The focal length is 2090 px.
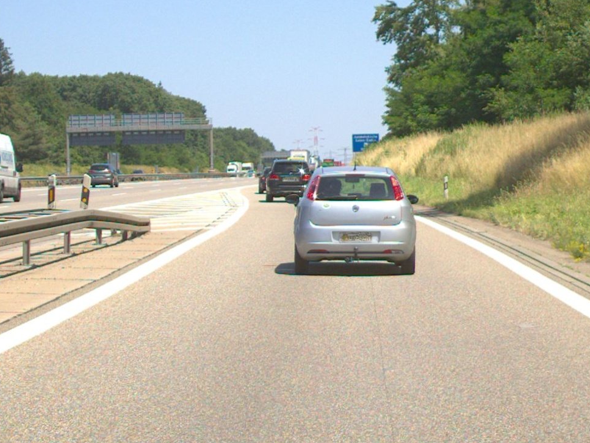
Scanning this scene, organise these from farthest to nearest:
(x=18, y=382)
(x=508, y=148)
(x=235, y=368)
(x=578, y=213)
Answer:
(x=508, y=148) → (x=578, y=213) → (x=235, y=368) → (x=18, y=382)

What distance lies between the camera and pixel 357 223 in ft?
88.5

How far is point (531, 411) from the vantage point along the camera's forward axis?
12782mm

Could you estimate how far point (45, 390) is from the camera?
13.9 metres

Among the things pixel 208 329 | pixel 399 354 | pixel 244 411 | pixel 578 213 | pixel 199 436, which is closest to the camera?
pixel 199 436

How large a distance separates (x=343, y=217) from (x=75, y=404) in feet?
46.5

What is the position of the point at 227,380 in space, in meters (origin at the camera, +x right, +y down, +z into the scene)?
(-0.47, 1.08, 14.40)

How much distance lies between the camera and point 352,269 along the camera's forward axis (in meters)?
29.2

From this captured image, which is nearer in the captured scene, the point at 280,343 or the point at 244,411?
the point at 244,411

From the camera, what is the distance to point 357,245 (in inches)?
1059

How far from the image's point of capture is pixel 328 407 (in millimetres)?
13121

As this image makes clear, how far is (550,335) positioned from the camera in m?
18.5

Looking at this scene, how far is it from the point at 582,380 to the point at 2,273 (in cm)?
1410

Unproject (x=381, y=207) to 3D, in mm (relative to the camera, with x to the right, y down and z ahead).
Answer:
(1109, -181, 26988)

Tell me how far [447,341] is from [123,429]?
21.1 feet

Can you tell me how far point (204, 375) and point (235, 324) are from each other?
4.70 meters

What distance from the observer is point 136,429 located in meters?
11.9

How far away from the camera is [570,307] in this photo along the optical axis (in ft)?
72.1

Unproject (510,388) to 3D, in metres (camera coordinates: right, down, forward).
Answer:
(1.45, 1.11, 14.07)

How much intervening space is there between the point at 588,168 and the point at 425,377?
128 feet

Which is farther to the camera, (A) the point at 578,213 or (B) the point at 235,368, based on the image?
(A) the point at 578,213

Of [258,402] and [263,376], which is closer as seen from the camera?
[258,402]

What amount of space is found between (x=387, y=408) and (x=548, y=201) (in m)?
40.8
